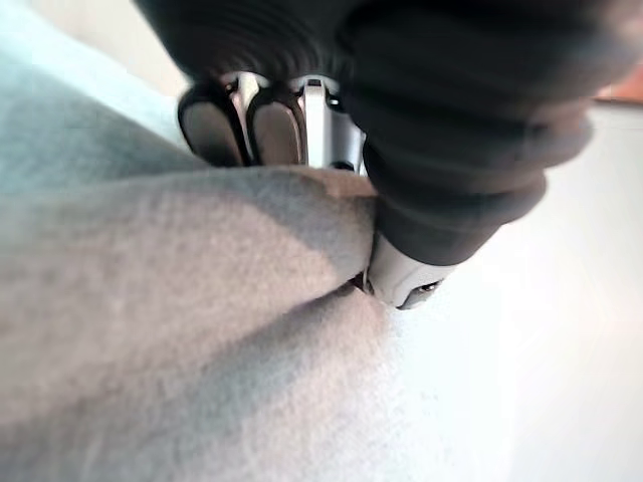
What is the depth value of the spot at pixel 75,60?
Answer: 167 mm
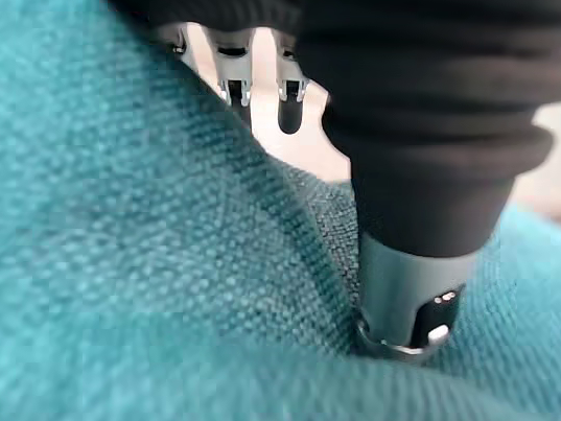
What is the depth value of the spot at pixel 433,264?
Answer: 66 mm
